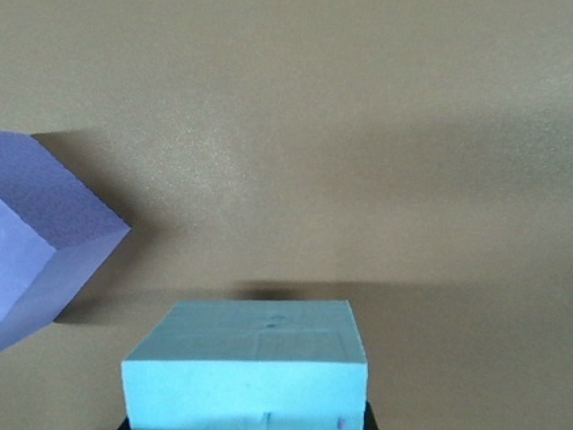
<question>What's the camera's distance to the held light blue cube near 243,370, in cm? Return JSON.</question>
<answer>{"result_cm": 12}</answer>
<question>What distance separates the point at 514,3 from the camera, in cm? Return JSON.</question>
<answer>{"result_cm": 19}</answer>
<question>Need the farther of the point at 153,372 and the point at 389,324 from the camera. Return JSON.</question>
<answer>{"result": "point at 389,324"}</answer>
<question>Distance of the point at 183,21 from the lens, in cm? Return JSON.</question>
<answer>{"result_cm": 21}</answer>
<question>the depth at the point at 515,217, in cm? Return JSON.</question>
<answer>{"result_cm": 20}</answer>
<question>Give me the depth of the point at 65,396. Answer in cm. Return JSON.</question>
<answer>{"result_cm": 23}</answer>
